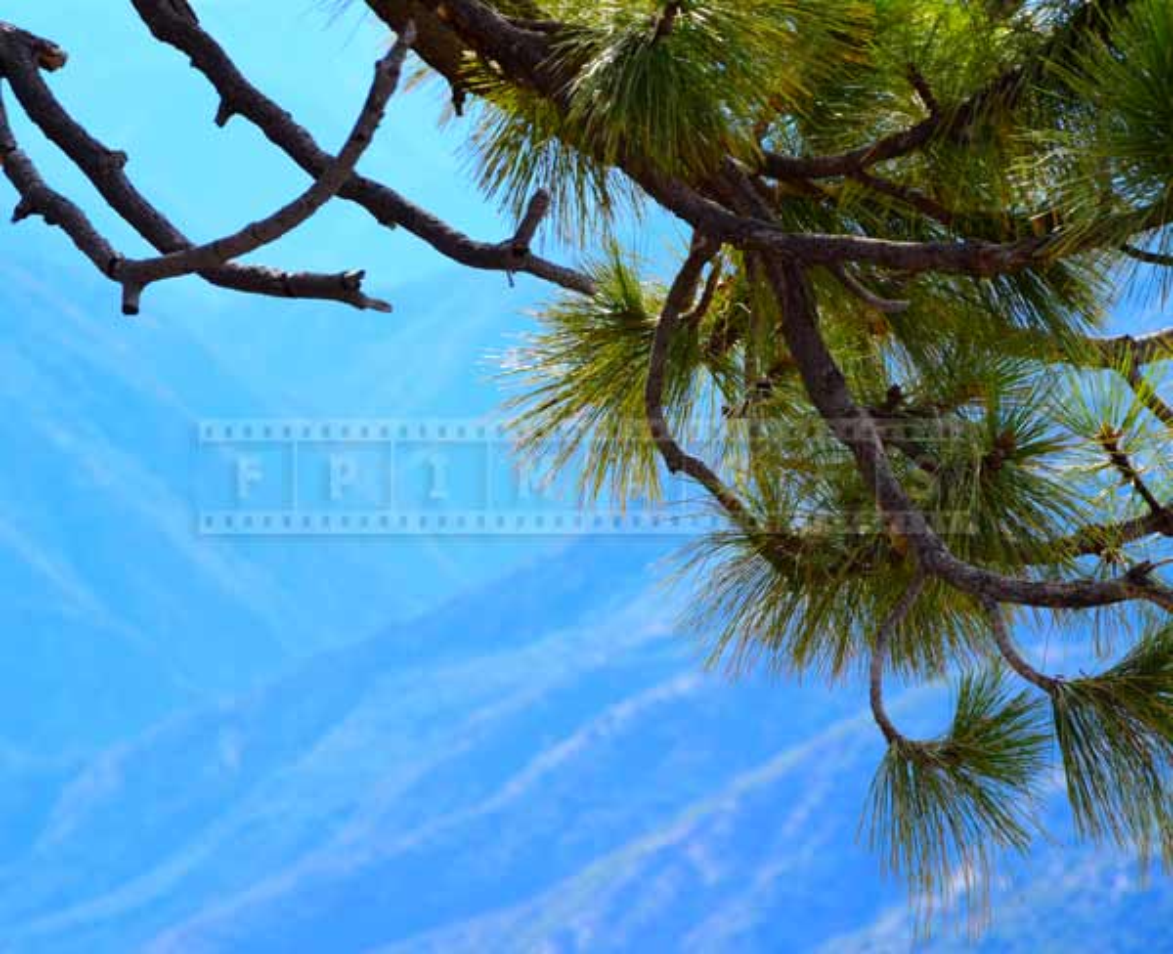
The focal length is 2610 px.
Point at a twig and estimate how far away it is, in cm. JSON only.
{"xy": [882, 655], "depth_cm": 291.8}
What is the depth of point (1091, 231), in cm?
277.8
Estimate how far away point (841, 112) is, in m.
3.476
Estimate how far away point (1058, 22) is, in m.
3.044
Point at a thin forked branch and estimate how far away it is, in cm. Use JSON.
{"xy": [290, 210], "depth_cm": 249.4}
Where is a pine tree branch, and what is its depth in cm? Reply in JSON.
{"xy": [659, 372], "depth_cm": 319.0}
